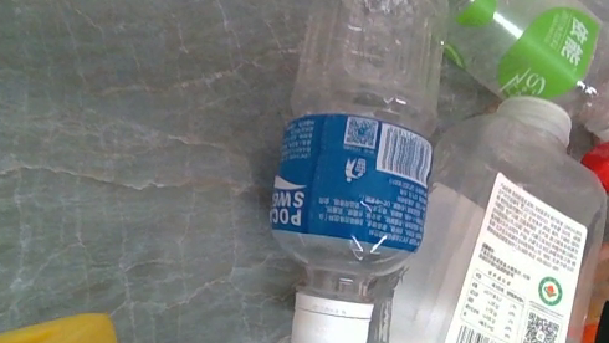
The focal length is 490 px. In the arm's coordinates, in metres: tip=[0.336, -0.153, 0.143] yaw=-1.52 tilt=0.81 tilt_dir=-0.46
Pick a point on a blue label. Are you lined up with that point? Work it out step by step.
Blue label: at (354, 183)
Going straight down, the gripper lands at: (218, 291)
Error right in the image ~ 0.035 m
Error up in the image ~ 0.040 m
Image right, in the arm's axes = (cos(yaw), sin(yaw)) = (cos(-1.52), sin(-1.52)) = (0.051, -0.999)
Image up, in the arm's axes = (-sin(yaw), cos(yaw)) = (0.999, 0.051)
Move = error right * image right + error up * image up = 0.035 * (0.051, -0.999) + 0.040 * (0.999, 0.051) = (0.042, -0.033) m
Target = tip + move = (0.336, -0.153) + (0.042, -0.033) = (0.378, -0.186) m
Distance to move = sqrt(0.042**2 + (-0.033)**2) = 0.053 m
Lined up (within 0.02 m)? 0.053 >= 0.02, so no
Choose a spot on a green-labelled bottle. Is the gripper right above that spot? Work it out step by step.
Green-labelled bottle: at (531, 44)
Going straight down, the gripper lands at: (218, 291)
Error right in the image ~ 0.137 m
Error up in the image ~ 0.117 m
Image right, in the arm's axes = (cos(yaw), sin(yaw)) = (cos(-1.52), sin(-1.52)) = (0.051, -0.999)
Image up, in the arm's axes = (-sin(yaw), cos(yaw)) = (0.999, 0.051)
Move = error right * image right + error up * image up = 0.137 * (0.051, -0.999) + 0.117 * (0.999, 0.051) = (0.124, -0.131) m
Target = tip + move = (0.336, -0.153) + (0.124, -0.131) = (0.460, -0.284) m
Distance to move = sqrt(0.124**2 + (-0.131)**2) = 0.180 m
Lined up (within 0.02 m)? 0.180 >= 0.02, so no
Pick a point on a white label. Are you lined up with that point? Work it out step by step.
White label: at (494, 305)
Going straight down, the gripper lands at: (218, 291)
Error right in the image ~ 0.104 m
Error up in the image ~ -0.006 m
Image right, in the arm's axes = (cos(yaw), sin(yaw)) = (cos(-1.52), sin(-1.52)) = (0.051, -0.999)
Image up, in the arm's axes = (-sin(yaw), cos(yaw)) = (0.999, 0.051)
Move = error right * image right + error up * image up = 0.104 * (0.051, -0.999) + (-0.006) * (0.999, 0.051) = (-0.001, -0.104) m
Target = tip + move = (0.336, -0.153) + (-0.001, -0.104) = (0.335, -0.257) m
Distance to move = sqrt((-0.001)**2 + (-0.104)**2) = 0.104 m
Lined up (within 0.02 m)? 0.104 >= 0.02, so no
